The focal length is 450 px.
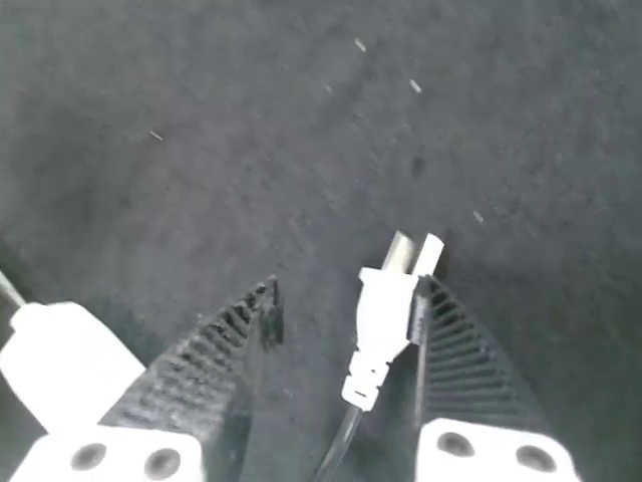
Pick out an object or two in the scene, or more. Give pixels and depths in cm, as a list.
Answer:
- white block (60, 363): 14.9 cm
- white two-prong plug (389, 307): 13.4 cm

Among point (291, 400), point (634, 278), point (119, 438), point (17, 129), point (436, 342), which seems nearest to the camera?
point (119, 438)

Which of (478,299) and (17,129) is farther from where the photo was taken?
(17,129)

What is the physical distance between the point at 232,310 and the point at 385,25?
0.10 m

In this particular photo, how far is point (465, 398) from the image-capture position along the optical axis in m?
0.09

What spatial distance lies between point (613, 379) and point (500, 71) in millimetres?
92

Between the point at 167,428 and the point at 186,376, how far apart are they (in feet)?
0.04

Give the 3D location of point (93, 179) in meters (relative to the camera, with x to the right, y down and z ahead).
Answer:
(-0.078, -0.019, 0.161)

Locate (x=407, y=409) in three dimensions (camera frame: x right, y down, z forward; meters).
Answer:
(0.028, 0.053, 0.139)

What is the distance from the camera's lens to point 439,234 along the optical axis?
13.6 centimetres

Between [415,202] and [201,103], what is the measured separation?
78 mm

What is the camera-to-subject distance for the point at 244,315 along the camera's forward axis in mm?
112

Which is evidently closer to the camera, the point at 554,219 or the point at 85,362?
the point at 554,219

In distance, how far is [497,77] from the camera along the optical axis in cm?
13.2

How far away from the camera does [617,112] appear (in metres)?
0.12

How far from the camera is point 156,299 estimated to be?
157 mm

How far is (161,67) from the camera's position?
0.511ft

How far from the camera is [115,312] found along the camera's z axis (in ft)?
0.53
